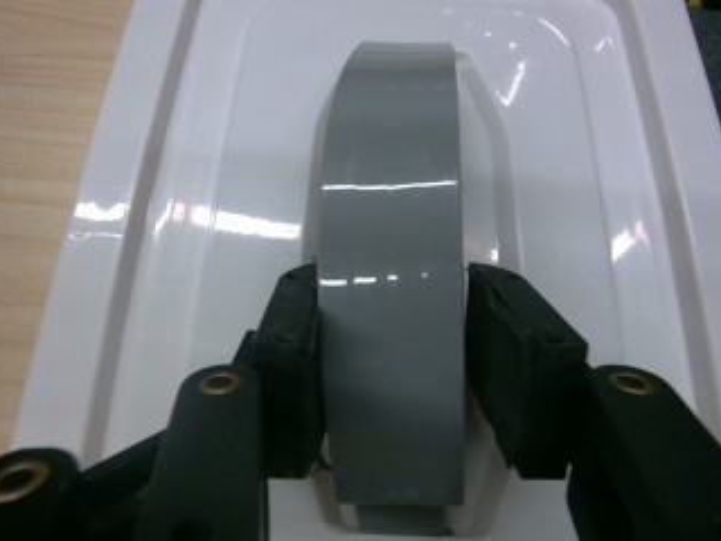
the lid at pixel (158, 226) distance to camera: 13 cm
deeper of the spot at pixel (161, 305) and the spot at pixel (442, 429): The spot at pixel (161, 305)
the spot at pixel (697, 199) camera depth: 13 cm
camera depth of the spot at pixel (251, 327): 12 cm
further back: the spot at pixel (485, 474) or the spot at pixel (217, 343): The spot at pixel (217, 343)
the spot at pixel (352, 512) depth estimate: 9 cm
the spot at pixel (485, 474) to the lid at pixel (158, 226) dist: 10 cm
